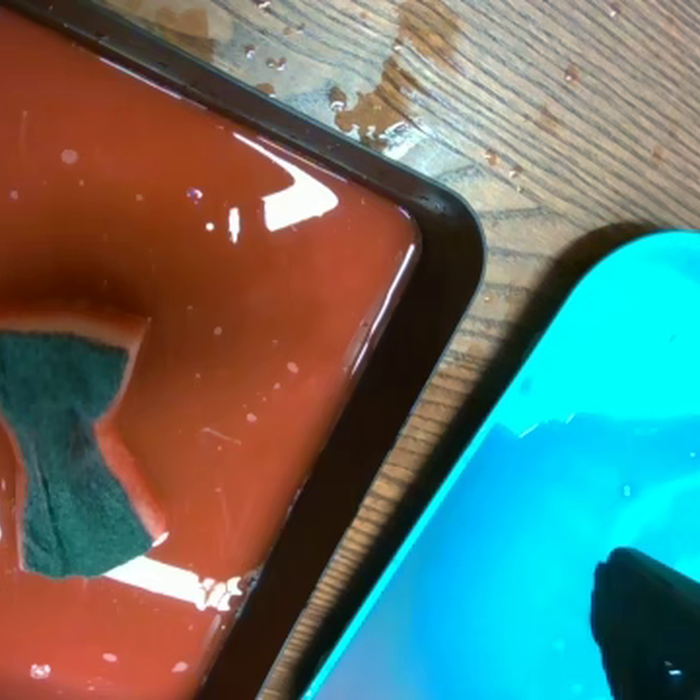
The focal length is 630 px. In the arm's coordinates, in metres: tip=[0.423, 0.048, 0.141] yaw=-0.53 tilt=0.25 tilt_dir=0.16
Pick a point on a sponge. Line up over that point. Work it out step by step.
Sponge: at (51, 352)
Where the gripper would land: (210, 331)
Gap right in the picture ≈ -0.050 m
Gap up in the picture ≈ 0.003 m
Picture right, in the arm's axes = (cos(yaw), sin(yaw)) = (cos(-0.53), sin(-0.53)) = (0.863, -0.506)
Picture up, in the arm's axes = (-sin(yaw), cos(yaw)) = (0.506, 0.863)
Move = gap right × picture right + gap up × picture up = -0.050 × (0.863, -0.506) + 0.003 × (0.506, 0.863) = (-0.042, 0.028) m
New position = tip + move = (0.423, 0.048) + (-0.042, 0.028) = (0.381, 0.076) m
Length of the move = √((-0.042)² + 0.028²) = 0.050 m
Already lined up (within 0.02 m)? 0.050 ≥ 0.02, so no
